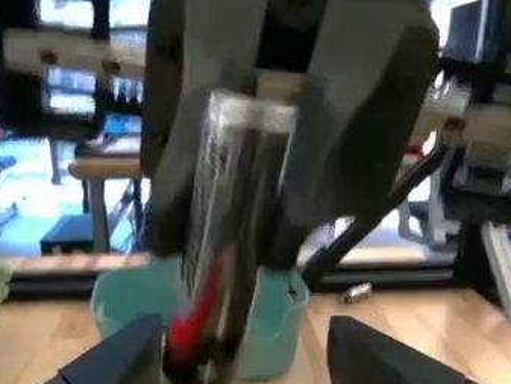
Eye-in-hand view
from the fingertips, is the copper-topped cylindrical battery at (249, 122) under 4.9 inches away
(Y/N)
Y
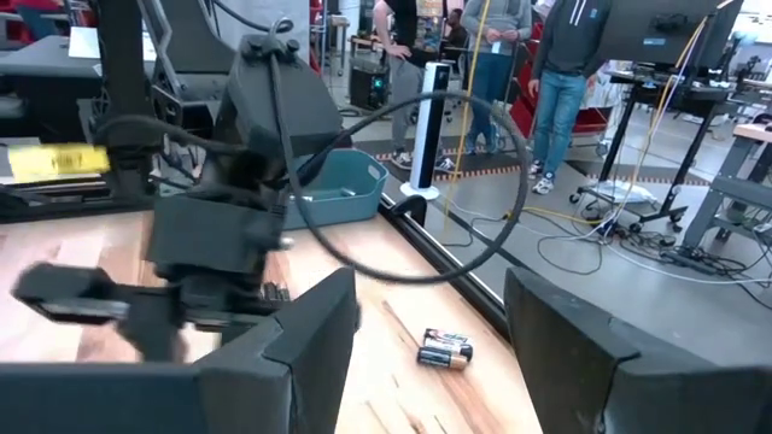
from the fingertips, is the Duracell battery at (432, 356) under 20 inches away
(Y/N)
Y
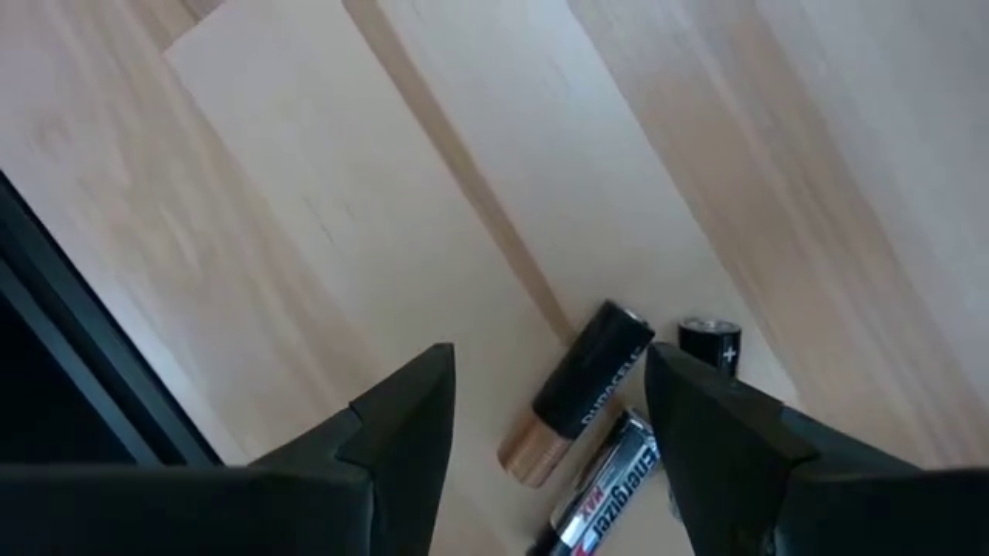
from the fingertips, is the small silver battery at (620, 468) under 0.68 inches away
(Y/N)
N
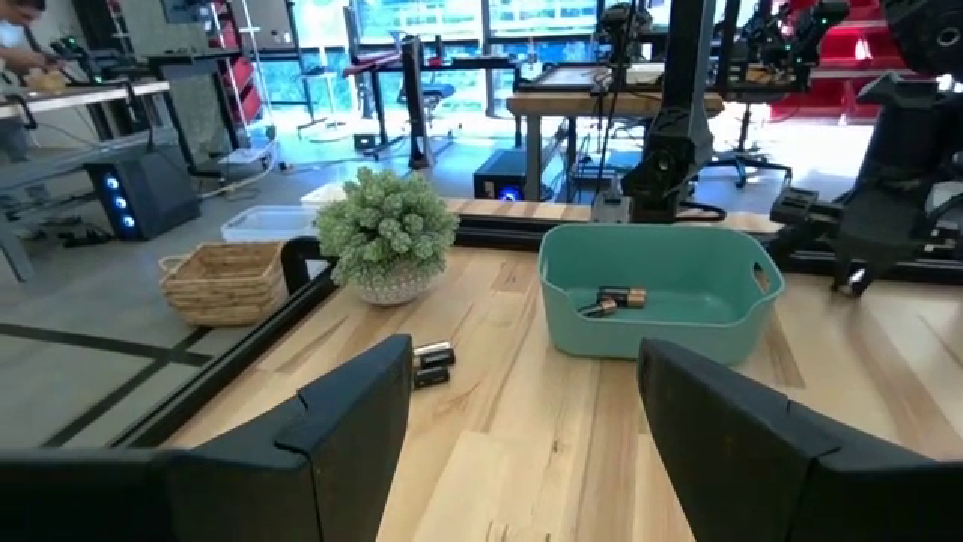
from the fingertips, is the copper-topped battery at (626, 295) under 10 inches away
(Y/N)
N
